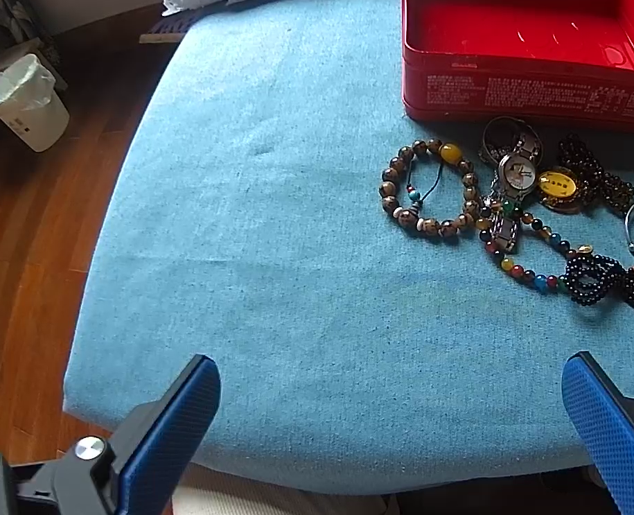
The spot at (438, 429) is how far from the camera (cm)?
The camera is 21.7 centimetres from the spot at (438, 429).
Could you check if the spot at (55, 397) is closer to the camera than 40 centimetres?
no
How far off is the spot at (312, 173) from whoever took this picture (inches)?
It's about 12.0 inches away.
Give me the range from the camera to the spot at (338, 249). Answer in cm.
Estimated at 27.8 centimetres.
